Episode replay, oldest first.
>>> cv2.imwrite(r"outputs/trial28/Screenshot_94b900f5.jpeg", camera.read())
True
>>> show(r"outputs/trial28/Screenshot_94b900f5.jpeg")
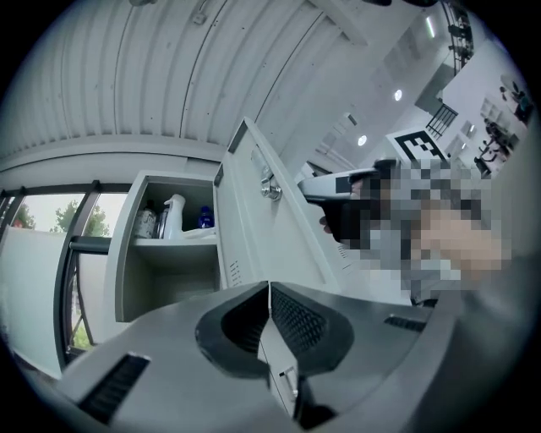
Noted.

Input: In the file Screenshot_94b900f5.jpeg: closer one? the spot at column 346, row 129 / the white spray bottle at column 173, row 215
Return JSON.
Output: {"result": "white spray bottle at column 173, row 215"}
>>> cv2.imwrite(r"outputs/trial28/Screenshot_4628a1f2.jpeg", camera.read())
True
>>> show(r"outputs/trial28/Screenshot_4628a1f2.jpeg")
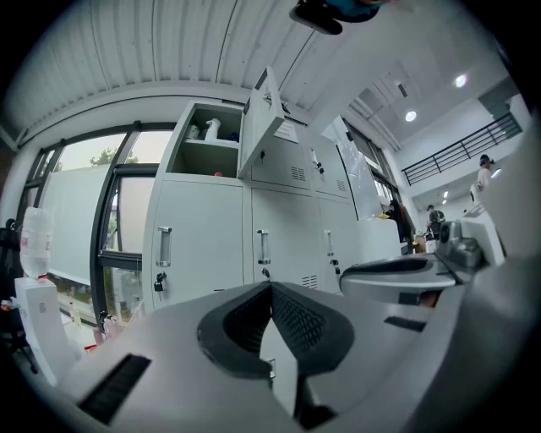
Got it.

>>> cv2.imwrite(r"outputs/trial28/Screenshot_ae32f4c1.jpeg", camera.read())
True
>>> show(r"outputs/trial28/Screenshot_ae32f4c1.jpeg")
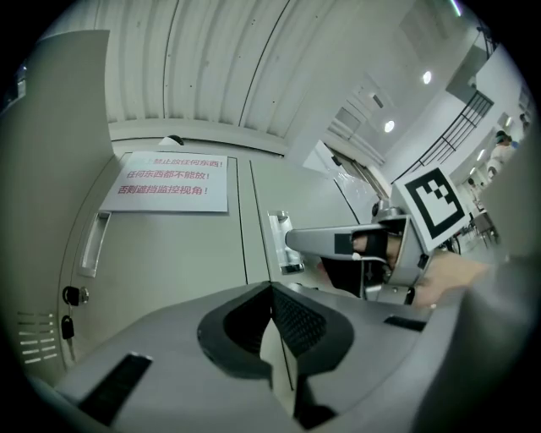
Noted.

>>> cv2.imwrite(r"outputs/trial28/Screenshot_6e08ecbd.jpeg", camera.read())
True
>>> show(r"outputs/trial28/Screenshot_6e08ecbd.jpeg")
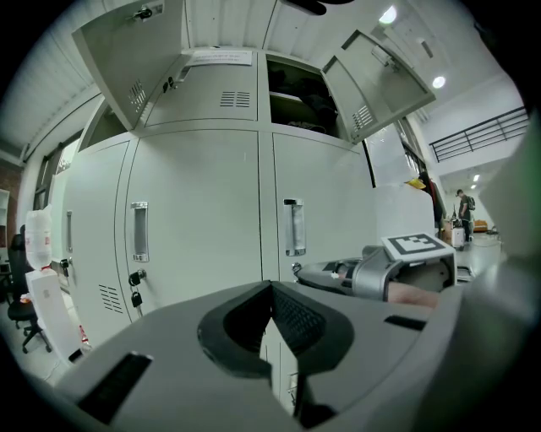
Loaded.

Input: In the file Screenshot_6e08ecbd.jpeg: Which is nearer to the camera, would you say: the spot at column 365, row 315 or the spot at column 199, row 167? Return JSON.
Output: {"result": "spot at column 365, row 315"}
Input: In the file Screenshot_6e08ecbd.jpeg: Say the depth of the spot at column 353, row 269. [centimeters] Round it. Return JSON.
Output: {"result_cm": 12}
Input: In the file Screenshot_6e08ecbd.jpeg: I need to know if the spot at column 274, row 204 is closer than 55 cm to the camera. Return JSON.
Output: {"result": true}
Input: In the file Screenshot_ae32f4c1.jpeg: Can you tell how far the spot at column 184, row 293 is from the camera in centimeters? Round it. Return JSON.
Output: {"result_cm": 12}
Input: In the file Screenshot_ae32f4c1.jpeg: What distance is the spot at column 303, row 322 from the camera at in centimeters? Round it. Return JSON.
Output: {"result_cm": 6}
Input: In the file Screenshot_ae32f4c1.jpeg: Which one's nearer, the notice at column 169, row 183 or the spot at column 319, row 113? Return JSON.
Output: {"result": "notice at column 169, row 183"}
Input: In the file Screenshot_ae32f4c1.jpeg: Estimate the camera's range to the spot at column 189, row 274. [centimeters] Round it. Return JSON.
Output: {"result_cm": 13}
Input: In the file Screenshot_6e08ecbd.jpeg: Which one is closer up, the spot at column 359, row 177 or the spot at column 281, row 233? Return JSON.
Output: {"result": "spot at column 281, row 233"}
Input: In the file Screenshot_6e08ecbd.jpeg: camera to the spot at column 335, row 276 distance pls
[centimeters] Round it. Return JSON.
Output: {"result_cm": 13}
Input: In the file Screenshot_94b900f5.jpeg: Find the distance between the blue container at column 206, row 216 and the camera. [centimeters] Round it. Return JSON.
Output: {"result_cm": 53}
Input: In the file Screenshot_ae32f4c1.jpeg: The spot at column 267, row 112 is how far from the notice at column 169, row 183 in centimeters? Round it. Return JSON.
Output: {"result_cm": 129}
